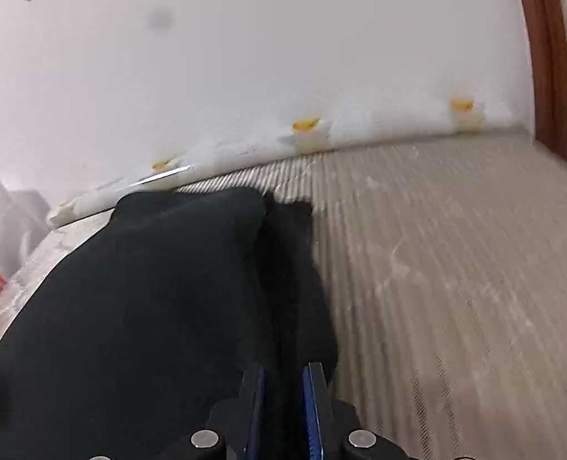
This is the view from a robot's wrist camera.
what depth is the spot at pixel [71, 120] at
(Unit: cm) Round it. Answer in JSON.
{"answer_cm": 54}
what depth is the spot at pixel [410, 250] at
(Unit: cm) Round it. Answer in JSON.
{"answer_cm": 29}
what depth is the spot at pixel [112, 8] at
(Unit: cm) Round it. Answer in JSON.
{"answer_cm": 44}
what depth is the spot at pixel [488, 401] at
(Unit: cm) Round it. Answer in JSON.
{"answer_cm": 16}
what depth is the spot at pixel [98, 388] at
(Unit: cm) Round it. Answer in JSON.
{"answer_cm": 19}
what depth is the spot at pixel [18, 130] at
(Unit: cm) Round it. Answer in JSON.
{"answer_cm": 55}
